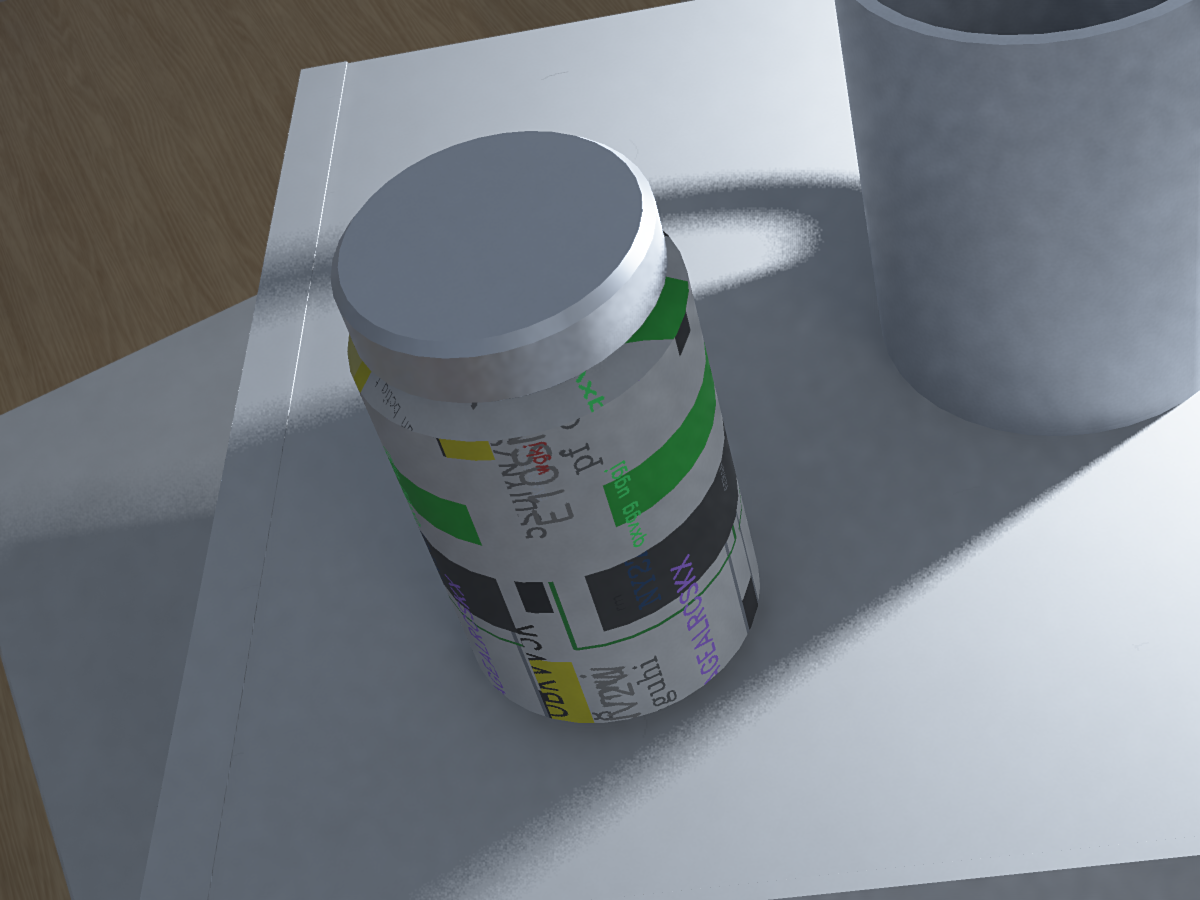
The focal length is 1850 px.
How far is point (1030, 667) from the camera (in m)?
0.38
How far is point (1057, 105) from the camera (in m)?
0.35
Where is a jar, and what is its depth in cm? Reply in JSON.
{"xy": [552, 420], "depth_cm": 32.1}
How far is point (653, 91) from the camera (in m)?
0.54
